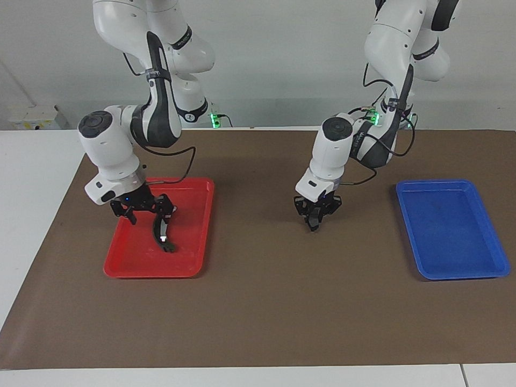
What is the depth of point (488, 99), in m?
1.96
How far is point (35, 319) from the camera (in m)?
0.83
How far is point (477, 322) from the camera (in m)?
0.85
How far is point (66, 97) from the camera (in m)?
1.83
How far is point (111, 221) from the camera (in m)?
1.00
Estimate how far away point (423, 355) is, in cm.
79.7
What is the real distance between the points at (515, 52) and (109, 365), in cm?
217.9
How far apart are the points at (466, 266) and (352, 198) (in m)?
0.38
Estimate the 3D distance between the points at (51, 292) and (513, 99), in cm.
238.5
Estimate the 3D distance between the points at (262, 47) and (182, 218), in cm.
103.2
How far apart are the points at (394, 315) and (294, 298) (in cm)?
26.4
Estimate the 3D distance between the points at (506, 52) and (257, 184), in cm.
155.1
